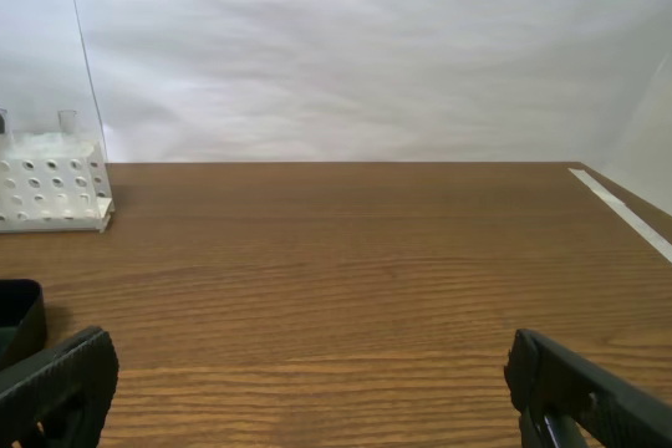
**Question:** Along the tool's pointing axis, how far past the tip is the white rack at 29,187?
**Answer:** 29.8 cm

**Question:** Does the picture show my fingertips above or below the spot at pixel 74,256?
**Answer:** below

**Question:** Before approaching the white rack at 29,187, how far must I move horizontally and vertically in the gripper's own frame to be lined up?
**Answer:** left by 28.8 cm, down by 8.3 cm

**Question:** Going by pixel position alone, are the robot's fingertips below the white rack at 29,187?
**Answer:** yes

